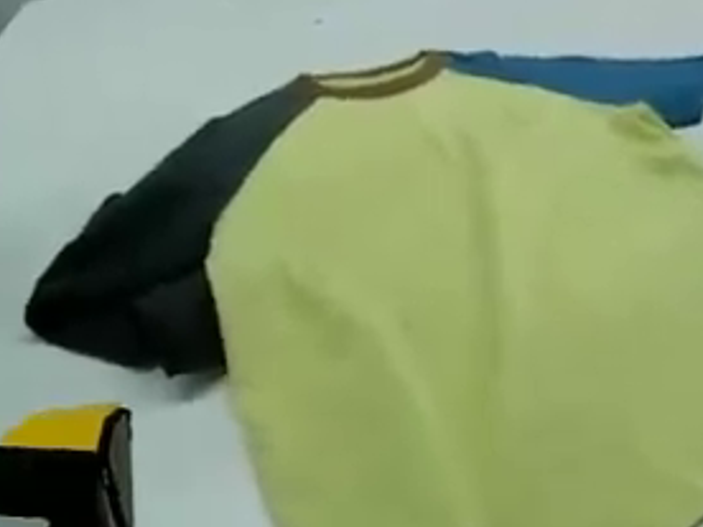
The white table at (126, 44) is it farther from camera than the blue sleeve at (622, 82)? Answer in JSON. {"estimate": true}
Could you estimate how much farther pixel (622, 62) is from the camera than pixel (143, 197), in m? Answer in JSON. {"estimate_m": 0.125}
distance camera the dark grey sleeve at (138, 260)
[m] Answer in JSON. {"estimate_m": 0.290}
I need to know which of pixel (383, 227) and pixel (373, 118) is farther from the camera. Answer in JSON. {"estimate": "pixel (373, 118)"}
